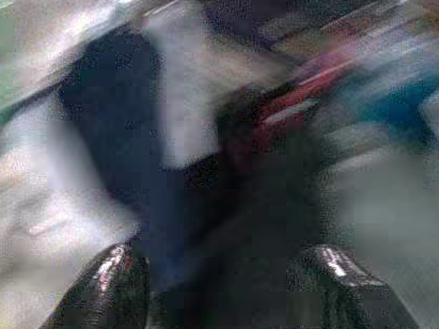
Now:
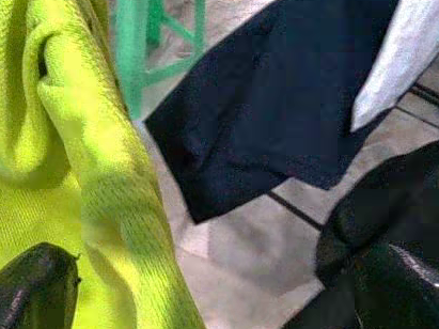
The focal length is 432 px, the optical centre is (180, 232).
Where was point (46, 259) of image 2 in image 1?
on the gripper
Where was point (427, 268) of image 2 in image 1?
on the gripper
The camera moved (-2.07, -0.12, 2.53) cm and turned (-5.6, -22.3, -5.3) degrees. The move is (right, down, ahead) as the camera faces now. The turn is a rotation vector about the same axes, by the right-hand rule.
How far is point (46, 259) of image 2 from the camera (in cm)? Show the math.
In image 1: it moves with the camera, so can't triangulate
Depth by eye ≈ 8.7 cm
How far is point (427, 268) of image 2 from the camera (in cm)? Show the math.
In image 1: it moves with the camera, so can't triangulate
Depth by eye ≈ 8.2 cm
